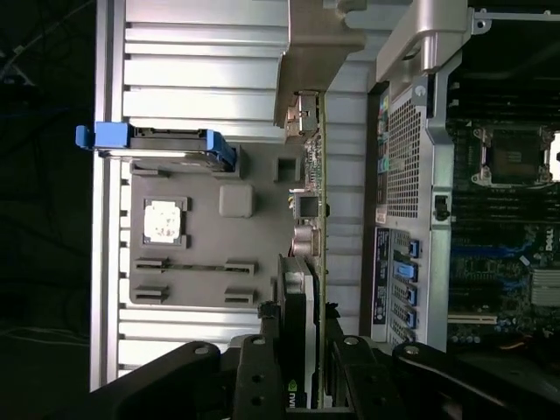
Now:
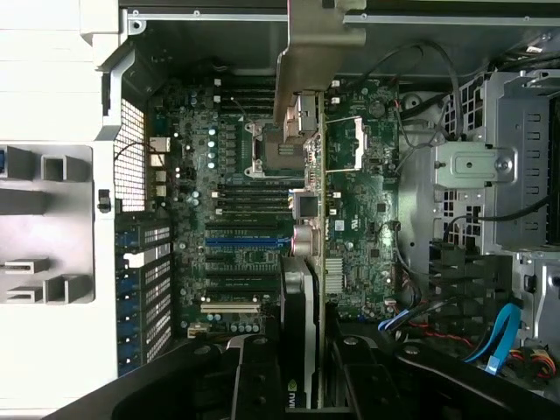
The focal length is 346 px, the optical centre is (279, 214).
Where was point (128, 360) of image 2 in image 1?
hidden
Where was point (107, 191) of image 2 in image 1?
[444, 197]
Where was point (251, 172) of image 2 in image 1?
[478, 179]
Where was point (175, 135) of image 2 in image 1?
hidden
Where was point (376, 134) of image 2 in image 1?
out of view
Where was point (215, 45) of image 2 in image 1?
[498, 47]
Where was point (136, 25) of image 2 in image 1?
[480, 25]
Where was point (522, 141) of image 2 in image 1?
out of view
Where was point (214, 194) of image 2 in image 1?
hidden
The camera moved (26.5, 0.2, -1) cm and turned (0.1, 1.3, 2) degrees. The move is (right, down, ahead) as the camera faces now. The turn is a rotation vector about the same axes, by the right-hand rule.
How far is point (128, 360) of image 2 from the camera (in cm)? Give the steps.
Same point in image 1: hidden, so can't triangulate
Estimated depth ~ 31.9 cm
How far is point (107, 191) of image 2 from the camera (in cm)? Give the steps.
Same point in image 1: (444, 197)
Lens distortion: small
Without the rotation = (444, 197) rotated by (-0.1, -1.3, -2) degrees = (434, 192)
Disparity in x = 434 - 107 = 327 px
Pixels from centre = 434 - 279 = 155 px
Depth = (focal length * move right - pixels from centre * move ahead) / disparity = (346 * 26.5 - 155 * (-1)) / 327 = (9169 - (-155)) / 327 = 9324 / 327 = 28.5 cm
